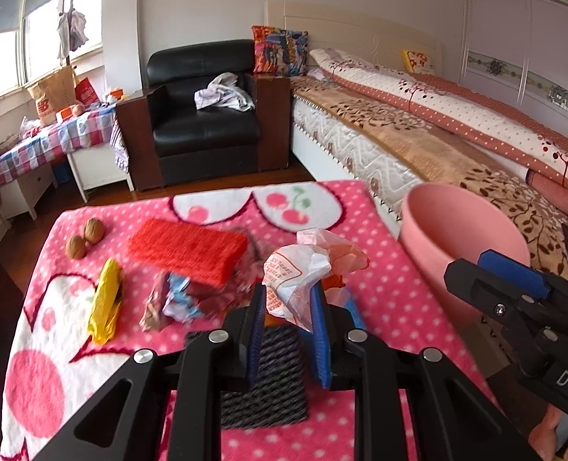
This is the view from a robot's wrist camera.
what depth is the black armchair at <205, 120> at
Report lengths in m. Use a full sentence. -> The estimated depth of the black armchair at <205, 120> from the camera is 1.134 m.
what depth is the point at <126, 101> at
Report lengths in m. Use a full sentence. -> The estimated depth of the point at <126, 101> from the camera is 0.917 m.
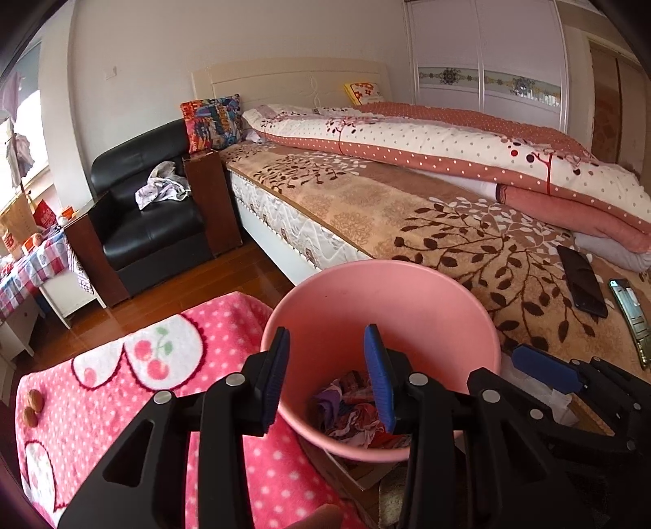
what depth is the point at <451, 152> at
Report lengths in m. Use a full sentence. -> The estimated depth of the point at <451, 152> from the camera is 0.439 m.
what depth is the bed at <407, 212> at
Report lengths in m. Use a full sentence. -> The estimated depth of the bed at <407, 212> from the camera is 0.425 m.
